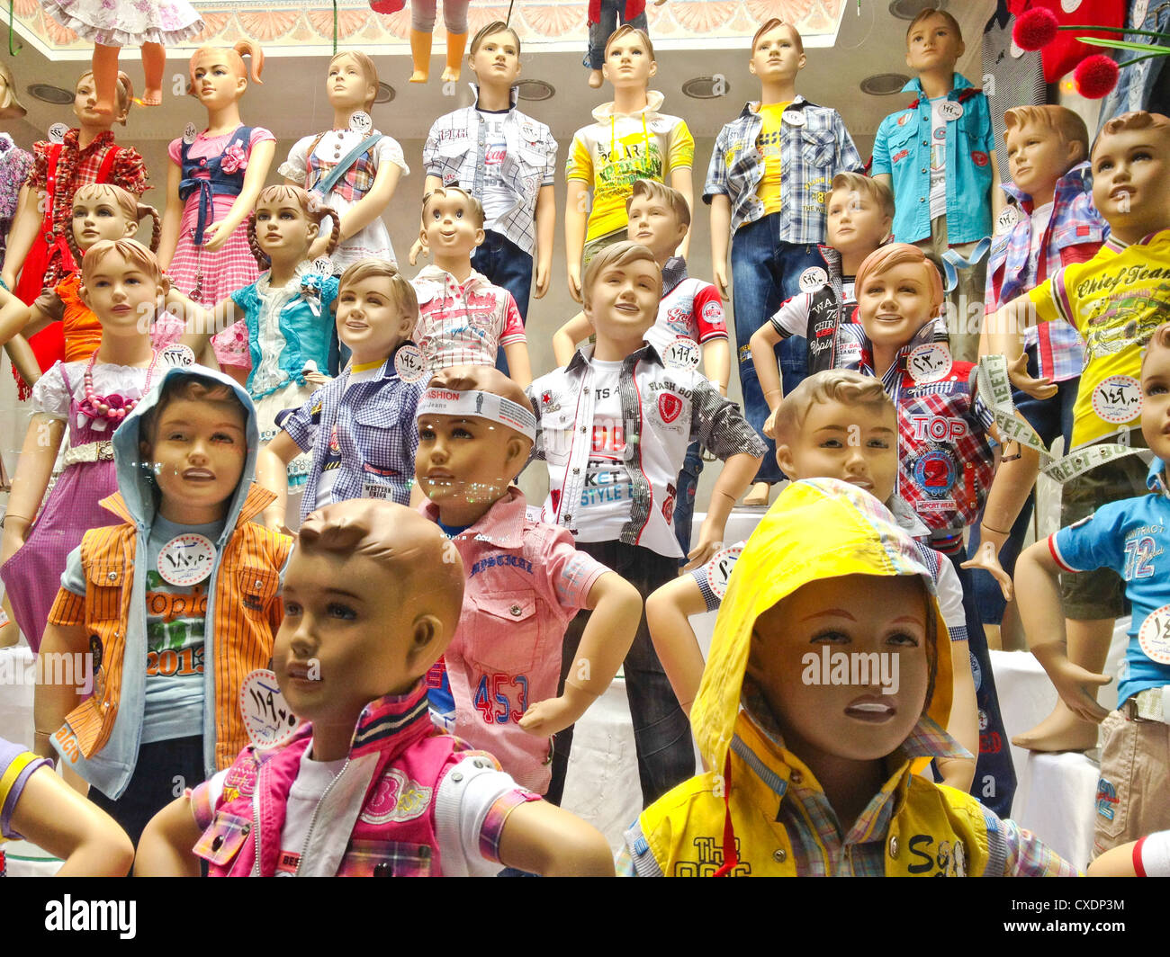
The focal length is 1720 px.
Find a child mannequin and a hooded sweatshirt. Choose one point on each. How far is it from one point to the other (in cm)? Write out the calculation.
Child mannequin: at (635, 481), depth ~ 253.1 cm
Hooded sweatshirt: at (773, 777), depth ~ 188.6 cm
Difference across the image ~ 35.0 cm
Depth difference = 253.1 - 188.6 = 64.5 cm
Total distance = sqrt(difference across the image**2 + depth difference**2) = sqrt(35.0**2 + 64.5**2) = 73.4 cm
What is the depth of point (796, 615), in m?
1.887
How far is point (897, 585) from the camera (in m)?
1.882
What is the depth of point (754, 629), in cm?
191.5
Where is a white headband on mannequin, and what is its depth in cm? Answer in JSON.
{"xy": [479, 408], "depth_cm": 231.3}
